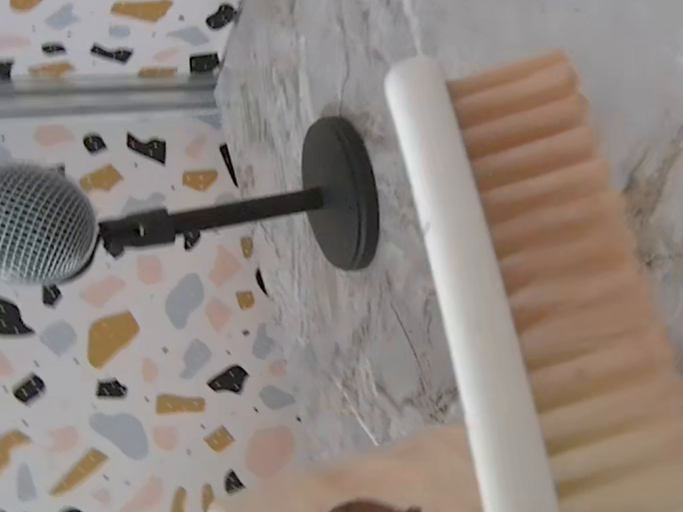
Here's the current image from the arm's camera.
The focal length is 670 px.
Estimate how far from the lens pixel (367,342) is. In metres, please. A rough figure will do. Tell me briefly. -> Looking through the camera, pixel (367,342) is about 0.58m away.
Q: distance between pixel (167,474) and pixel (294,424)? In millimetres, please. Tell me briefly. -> Between pixel (167,474) and pixel (294,424), the distance is 143mm.
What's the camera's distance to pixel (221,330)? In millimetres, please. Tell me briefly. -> From the viewpoint of this photo, pixel (221,330) is 873mm away.
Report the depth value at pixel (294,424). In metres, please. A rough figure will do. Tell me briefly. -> Along the camera's viewing axis, pixel (294,424) is 0.87m out.
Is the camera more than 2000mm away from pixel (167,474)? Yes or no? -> No.
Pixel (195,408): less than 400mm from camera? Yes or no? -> No.
